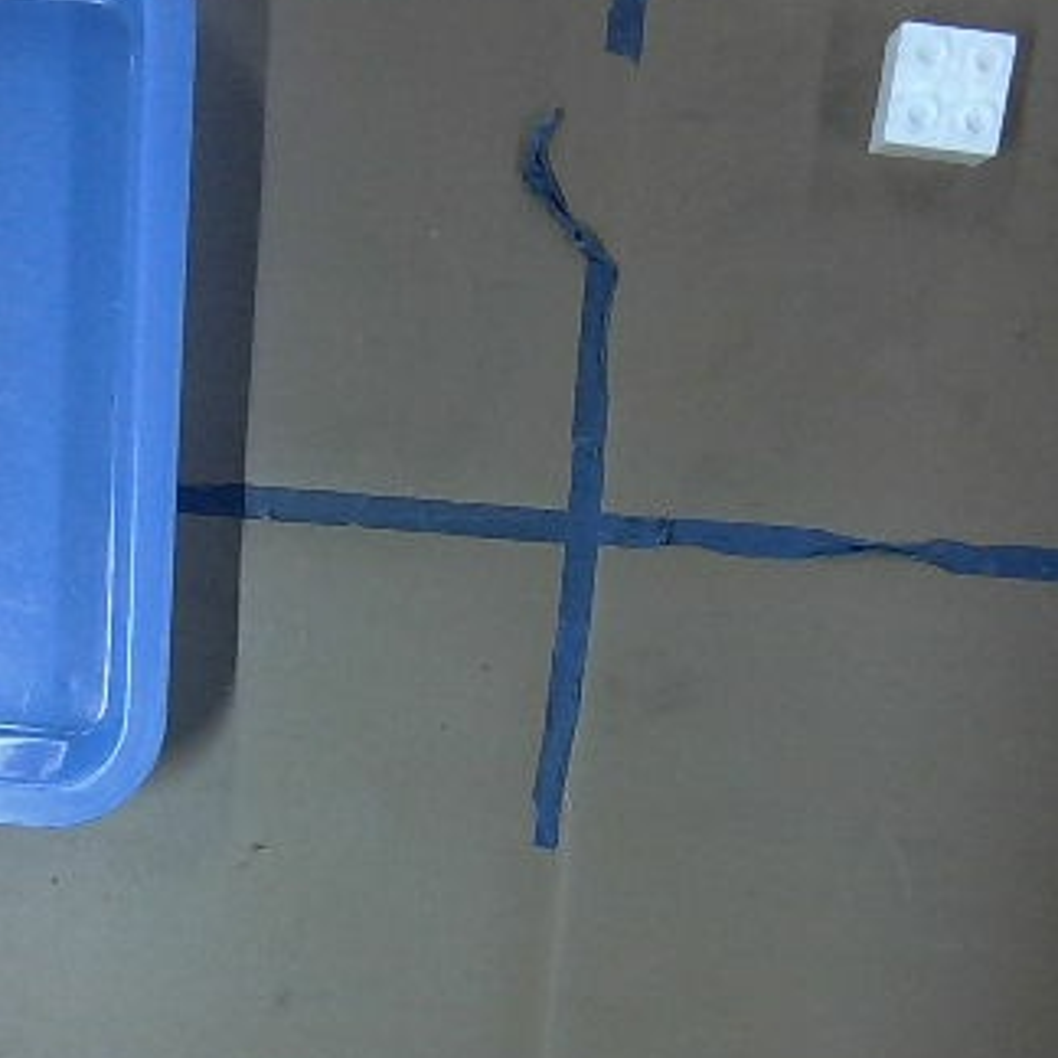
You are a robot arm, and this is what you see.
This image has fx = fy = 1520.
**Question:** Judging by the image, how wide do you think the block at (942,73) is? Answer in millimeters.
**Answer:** 33 mm

